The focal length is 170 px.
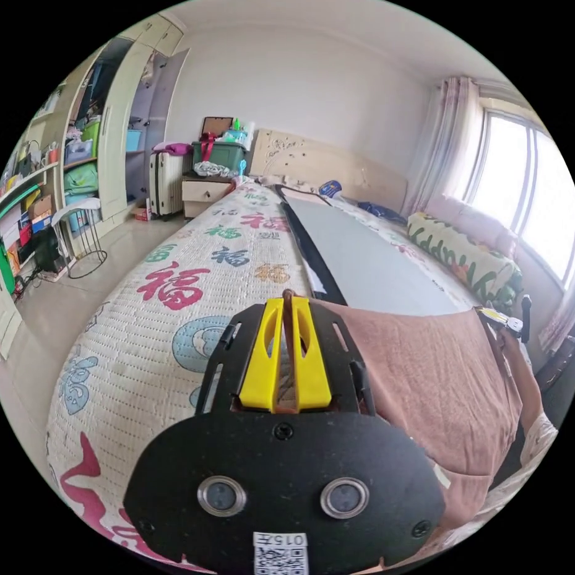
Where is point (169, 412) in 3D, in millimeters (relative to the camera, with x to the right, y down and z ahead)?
(-126, 131, 130)

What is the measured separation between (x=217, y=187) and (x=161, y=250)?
1.41 meters

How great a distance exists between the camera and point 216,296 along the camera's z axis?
0.928 feet

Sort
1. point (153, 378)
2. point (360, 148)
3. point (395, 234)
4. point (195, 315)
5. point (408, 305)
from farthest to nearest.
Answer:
point (360, 148) > point (395, 234) > point (408, 305) > point (195, 315) > point (153, 378)

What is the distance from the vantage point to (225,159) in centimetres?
149.5

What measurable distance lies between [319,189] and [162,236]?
1.82 metres

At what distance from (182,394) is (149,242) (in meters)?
1.76

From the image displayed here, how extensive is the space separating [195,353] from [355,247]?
598 millimetres

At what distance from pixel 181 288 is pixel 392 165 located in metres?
2.91

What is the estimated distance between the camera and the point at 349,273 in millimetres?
437

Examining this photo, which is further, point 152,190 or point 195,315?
point 152,190

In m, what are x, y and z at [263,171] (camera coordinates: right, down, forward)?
(-0.285, -1.405, 1.836)

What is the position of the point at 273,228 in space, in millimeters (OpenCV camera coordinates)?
(-51, -209, 600)

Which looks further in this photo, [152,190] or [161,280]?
[152,190]

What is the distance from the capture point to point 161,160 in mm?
1268

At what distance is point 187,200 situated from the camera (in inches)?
57.66

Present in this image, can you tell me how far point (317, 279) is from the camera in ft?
1.22

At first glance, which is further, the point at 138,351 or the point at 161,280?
the point at 161,280

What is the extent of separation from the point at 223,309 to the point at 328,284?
222 millimetres

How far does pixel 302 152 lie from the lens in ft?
5.84

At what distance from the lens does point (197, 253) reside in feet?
1.25

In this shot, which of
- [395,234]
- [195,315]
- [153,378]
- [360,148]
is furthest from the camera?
[360,148]

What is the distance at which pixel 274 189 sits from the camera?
1402mm
